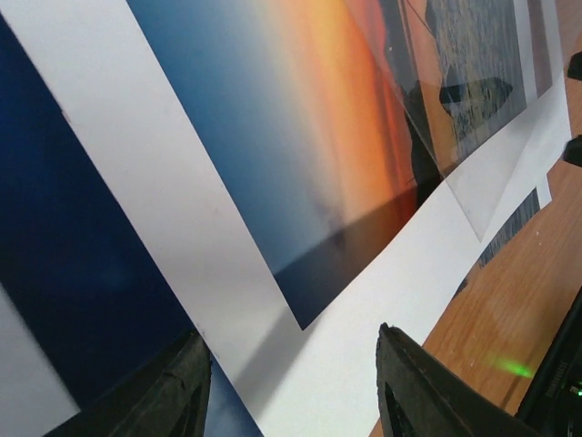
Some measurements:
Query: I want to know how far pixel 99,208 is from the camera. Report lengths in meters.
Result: approx. 0.093m
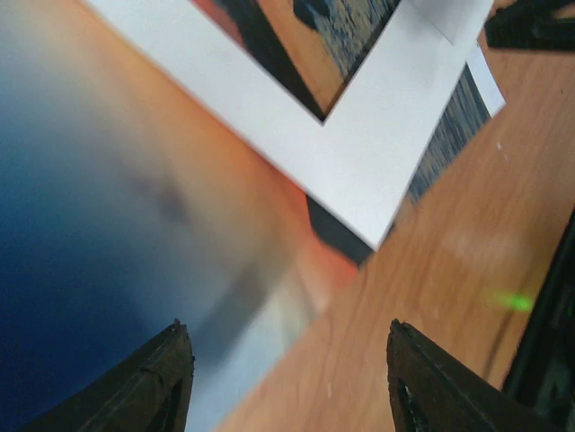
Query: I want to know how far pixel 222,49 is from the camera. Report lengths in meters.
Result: approx. 0.120m
